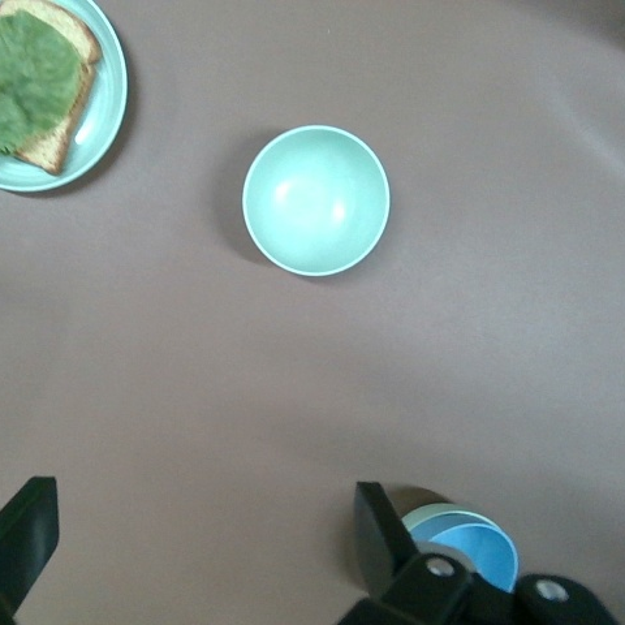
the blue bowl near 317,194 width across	13.5 cm
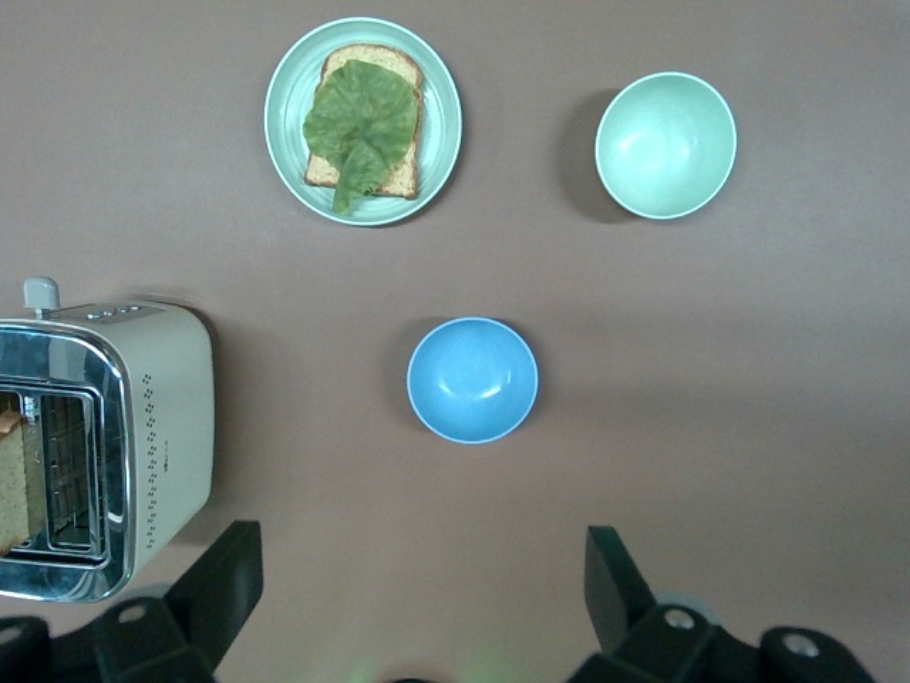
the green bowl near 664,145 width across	13.4 cm
